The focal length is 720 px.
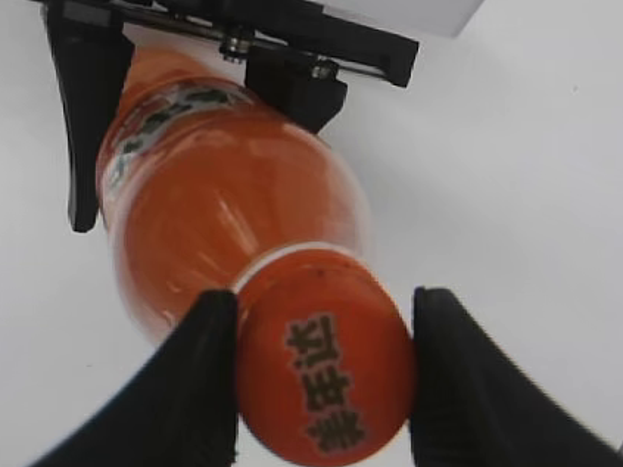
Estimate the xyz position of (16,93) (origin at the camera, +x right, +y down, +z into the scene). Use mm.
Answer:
(-124, -59, 308)

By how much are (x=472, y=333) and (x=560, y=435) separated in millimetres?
25

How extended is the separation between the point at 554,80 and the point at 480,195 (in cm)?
7.3

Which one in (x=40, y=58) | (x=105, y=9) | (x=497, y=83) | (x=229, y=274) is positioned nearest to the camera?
(x=229, y=274)

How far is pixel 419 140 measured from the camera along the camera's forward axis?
0.373 metres

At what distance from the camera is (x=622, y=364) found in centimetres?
46.2

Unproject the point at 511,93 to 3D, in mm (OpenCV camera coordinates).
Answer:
(107, -75, 380)

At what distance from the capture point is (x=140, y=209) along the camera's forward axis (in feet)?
0.506

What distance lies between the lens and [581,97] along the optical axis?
15.47 inches

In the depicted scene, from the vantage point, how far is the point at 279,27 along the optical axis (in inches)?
8.81

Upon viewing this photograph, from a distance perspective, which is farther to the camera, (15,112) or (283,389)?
(15,112)

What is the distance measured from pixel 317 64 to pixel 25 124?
14.0 centimetres

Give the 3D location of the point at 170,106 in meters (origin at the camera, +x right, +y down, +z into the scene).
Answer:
(-0.038, -0.034, 0.193)

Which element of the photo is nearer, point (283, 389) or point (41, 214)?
point (283, 389)

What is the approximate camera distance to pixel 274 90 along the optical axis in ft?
0.844

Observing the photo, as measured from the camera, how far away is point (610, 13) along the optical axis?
382mm

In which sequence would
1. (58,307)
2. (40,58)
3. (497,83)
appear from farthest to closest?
(497,83)
(58,307)
(40,58)

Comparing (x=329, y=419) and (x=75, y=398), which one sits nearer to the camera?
(x=329, y=419)

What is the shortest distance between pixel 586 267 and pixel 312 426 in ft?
1.183

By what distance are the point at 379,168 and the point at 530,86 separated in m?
0.095

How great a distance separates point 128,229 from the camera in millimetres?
155

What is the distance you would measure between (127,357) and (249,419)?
26.3cm

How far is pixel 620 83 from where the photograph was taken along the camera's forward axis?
397 mm
